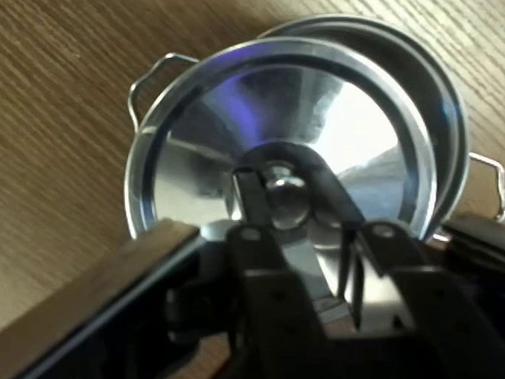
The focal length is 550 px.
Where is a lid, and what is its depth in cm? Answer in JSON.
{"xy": [293, 90], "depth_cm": 18.1}
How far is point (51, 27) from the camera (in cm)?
21.4
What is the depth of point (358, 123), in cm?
18.5
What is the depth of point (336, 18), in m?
0.20
